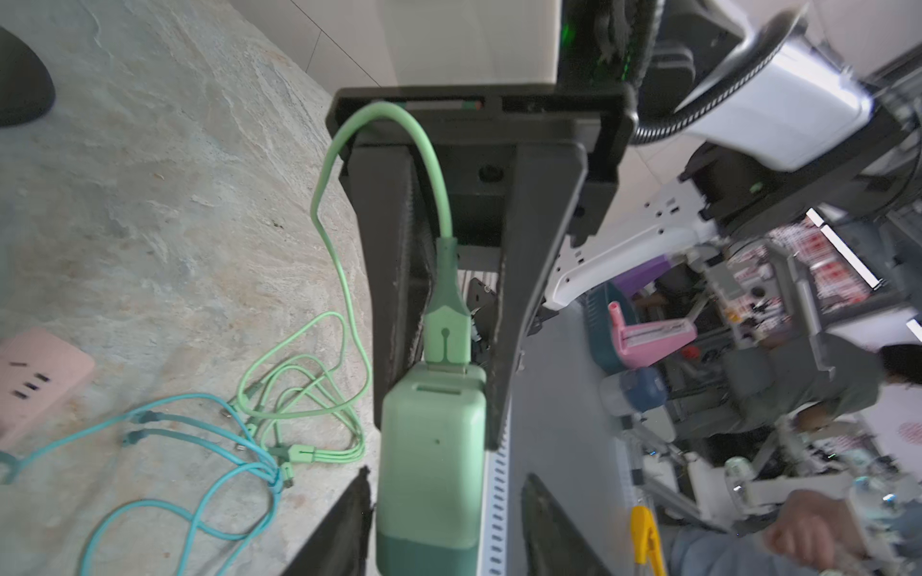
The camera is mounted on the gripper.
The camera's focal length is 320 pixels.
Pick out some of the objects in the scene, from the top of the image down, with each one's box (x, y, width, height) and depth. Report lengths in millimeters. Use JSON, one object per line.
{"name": "pink plastic object", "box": [608, 302, 89, 67], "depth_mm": 721}
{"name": "yellow tool", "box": [631, 505, 36, 71], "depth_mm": 556}

